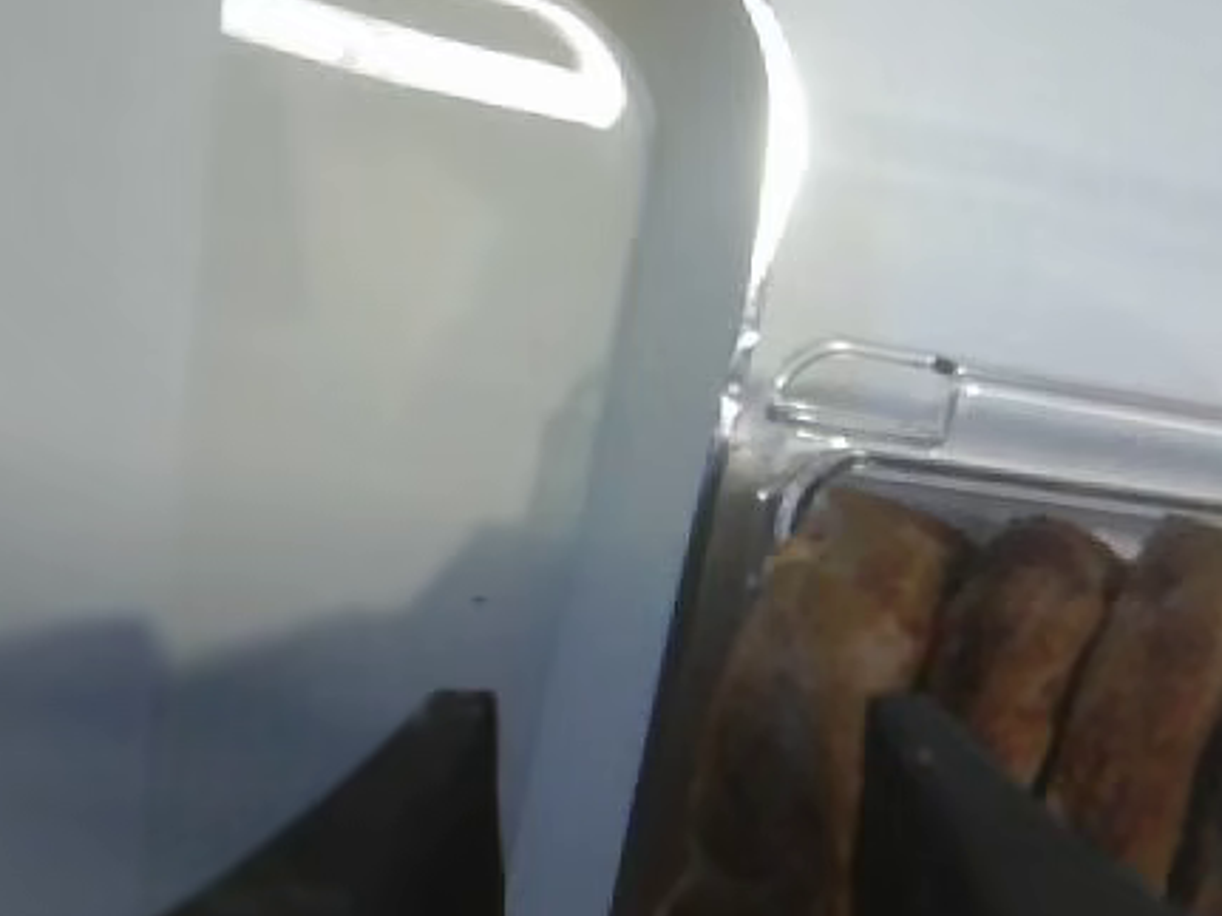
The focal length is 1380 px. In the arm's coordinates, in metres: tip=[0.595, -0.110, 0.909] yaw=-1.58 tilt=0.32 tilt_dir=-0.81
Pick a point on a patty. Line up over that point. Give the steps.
Patty: at (775, 812)
Going straight down, the gripper lands at: (671, 774)
Offset right in the image ≈ 0.009 m
Offset up in the image ≈ -0.003 m
Image right, in the arm's axes = (cos(yaw), sin(yaw)) = (cos(-1.58), sin(-1.58)) = (-0.009, -1.000)
Image up, in the arm's axes = (-sin(yaw), cos(yaw)) = (1.000, -0.009)
Move = offset right · image right + offset up · image up = 0.009 · (-0.009, -1.000) + (-0.003) · (1.000, -0.009) = (-0.003, -0.009) m
New position = tip + move = (0.595, -0.110) + (-0.003, -0.009) = (0.592, -0.119) m
Length of the move = √((-0.003)² + (-0.009)²) = 0.009 m
Already lined up (within 0.02 m)? 0.009 < 0.02, so yes
